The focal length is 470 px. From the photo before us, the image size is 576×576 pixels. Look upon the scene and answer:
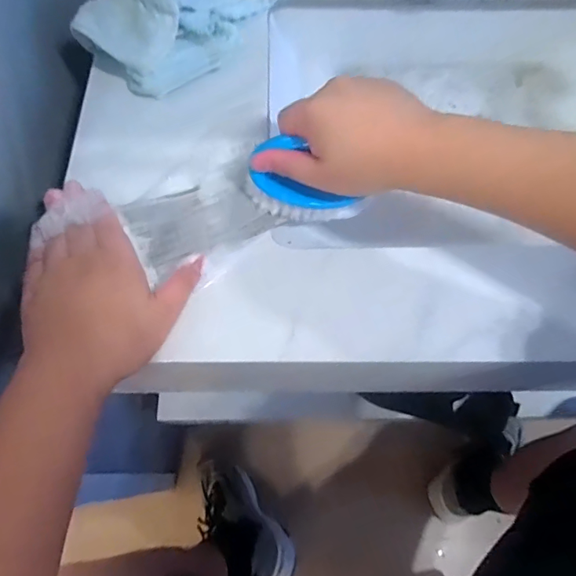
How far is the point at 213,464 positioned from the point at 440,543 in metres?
0.518

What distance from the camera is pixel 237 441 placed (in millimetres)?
1099

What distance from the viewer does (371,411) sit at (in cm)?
75.2

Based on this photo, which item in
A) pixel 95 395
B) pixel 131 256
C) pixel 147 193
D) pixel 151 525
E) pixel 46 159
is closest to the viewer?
pixel 95 395

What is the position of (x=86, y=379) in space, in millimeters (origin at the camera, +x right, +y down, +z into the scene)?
(-122, 53, 294)

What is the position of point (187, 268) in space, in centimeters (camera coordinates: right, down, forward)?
(-7.7, -1.6, 36.0)

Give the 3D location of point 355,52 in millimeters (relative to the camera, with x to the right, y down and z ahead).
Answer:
(82, -289, 547)

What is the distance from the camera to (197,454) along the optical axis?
1113 millimetres

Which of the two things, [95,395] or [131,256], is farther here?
[131,256]

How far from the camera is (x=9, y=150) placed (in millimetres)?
394

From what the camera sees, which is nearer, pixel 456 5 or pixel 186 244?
pixel 186 244

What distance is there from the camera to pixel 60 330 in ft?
0.997

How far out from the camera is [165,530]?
3.399 ft

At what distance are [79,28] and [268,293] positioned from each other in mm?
296

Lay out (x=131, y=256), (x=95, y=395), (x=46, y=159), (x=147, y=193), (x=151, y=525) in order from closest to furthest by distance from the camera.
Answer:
(x=95, y=395), (x=131, y=256), (x=147, y=193), (x=46, y=159), (x=151, y=525)

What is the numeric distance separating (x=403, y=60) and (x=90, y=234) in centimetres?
42.8

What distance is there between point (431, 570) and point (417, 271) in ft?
3.022

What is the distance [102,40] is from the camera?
0.396 m

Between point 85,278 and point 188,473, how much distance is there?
2.861 ft

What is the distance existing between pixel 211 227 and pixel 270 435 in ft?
2.640

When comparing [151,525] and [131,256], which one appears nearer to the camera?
[131,256]

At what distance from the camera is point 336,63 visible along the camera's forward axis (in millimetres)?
557

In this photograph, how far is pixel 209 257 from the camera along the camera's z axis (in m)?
0.379
